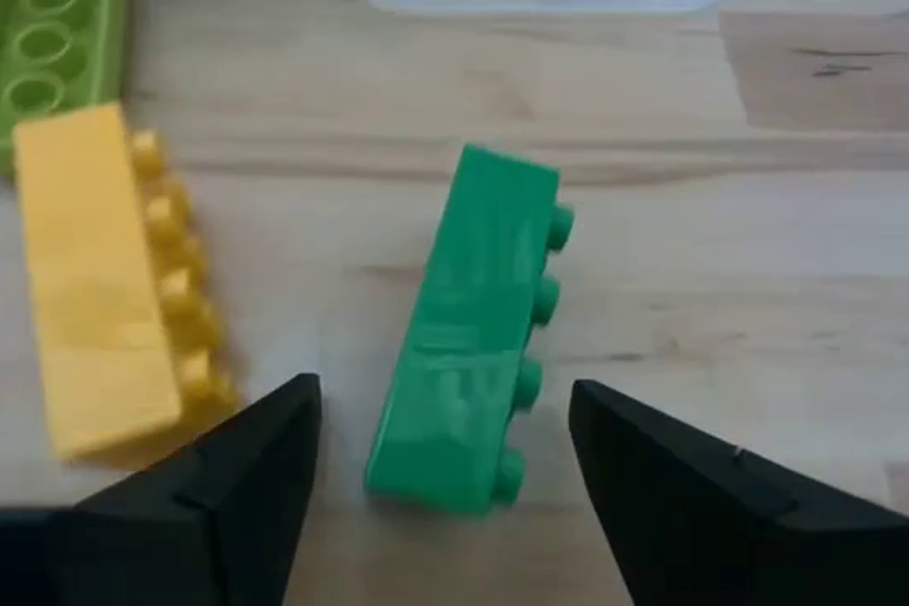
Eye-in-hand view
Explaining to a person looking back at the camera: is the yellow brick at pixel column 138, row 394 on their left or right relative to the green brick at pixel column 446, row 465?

right

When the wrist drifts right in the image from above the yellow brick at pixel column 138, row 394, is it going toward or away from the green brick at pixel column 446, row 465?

toward

